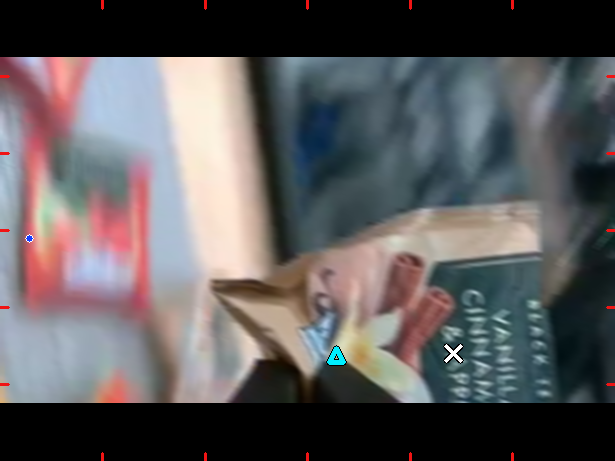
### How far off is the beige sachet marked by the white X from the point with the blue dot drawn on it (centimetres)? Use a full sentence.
The vector from the point with the blue dot drawn on it to the beige sachet marked by the white X has a length of 16.8 cm.

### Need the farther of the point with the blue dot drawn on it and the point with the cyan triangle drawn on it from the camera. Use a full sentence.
Between the point with the blue dot drawn on it and the point with the cyan triangle drawn on it, the object deeper in the scene is the point with the blue dot drawn on it.

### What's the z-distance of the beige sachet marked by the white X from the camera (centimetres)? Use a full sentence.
The distance from the camera to the beige sachet marked by the white X is 11.8 cm.

